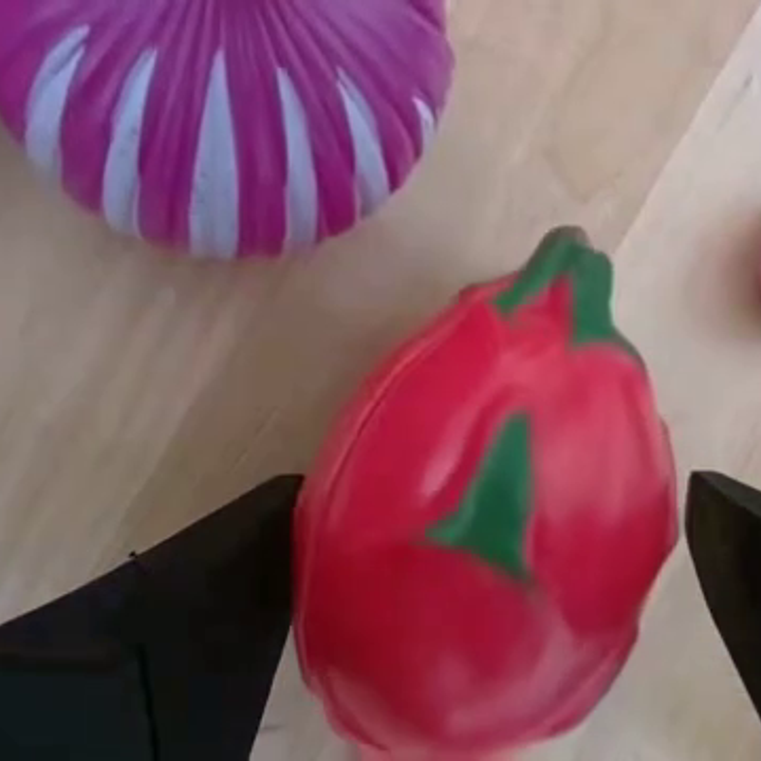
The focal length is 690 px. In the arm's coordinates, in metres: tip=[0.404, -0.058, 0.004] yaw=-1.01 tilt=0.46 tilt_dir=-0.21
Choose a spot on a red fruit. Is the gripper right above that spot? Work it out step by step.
Red fruit: at (489, 518)
Spot straight below the gripper: (494, 501)
Offset right in the image: about -0.012 m
Offset up in the image: about 0.004 m
Image right, in the arm's axes = (cos(yaw), sin(yaw)) = (cos(-1.01), sin(-1.01)) = (0.532, -0.847)
Image up, in the arm's axes = (-sin(yaw), cos(yaw)) = (0.847, 0.532)
Move = offset right * image right + offset up * image up = -0.012 * (0.532, -0.847) + 0.004 * (0.847, 0.532) = (-0.003, 0.012) m
Target = tip + move = (0.404, -0.058) + (-0.003, 0.012) = (0.401, -0.046) m
Distance to move = sqrt((-0.003)^2 + 0.012^2) = 0.012 m
Lined up (within 0.02 m)? 0.012 < 0.02, so yes
